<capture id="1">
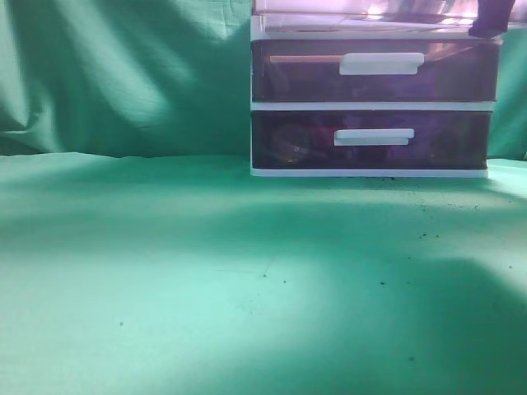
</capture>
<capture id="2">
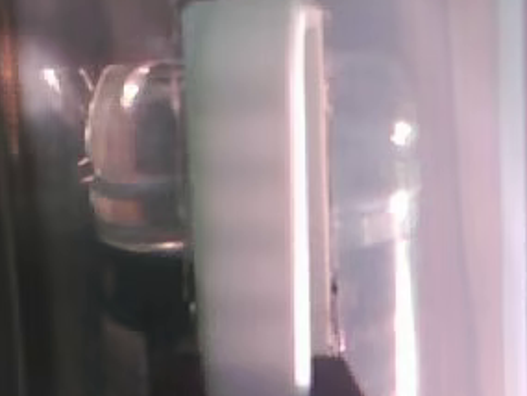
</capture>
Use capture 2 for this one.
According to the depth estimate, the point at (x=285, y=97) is 10.4 cm from the camera.
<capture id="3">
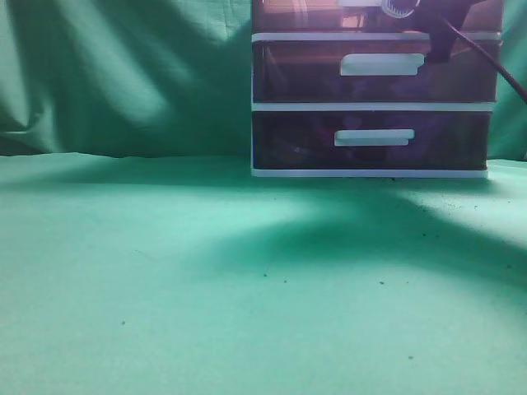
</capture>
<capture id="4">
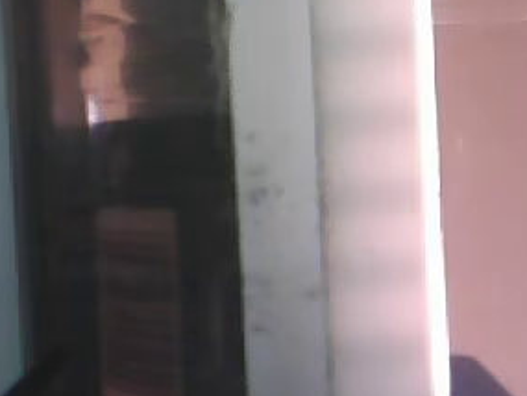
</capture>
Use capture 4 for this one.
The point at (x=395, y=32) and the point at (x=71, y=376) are 5.6 cm apart.
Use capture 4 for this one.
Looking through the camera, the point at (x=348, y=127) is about 8.8 cm away.
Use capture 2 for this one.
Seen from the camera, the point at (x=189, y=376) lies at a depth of 10.7 cm.
